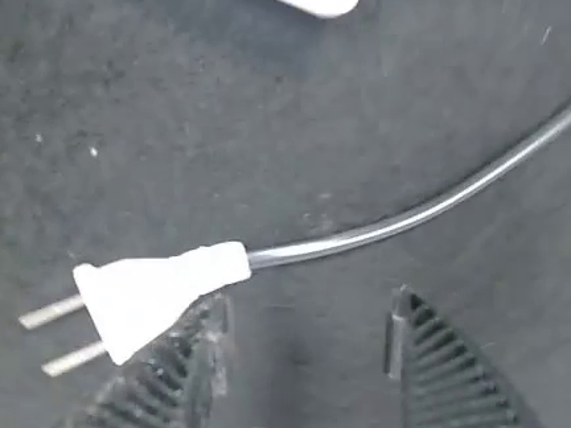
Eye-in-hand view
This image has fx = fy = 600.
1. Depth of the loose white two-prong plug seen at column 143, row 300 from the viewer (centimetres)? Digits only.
15.0
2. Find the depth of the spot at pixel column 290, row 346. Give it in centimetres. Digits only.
16.4
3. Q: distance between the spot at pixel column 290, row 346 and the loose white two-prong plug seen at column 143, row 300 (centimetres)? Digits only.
4.2
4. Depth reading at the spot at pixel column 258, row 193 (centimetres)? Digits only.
15.0
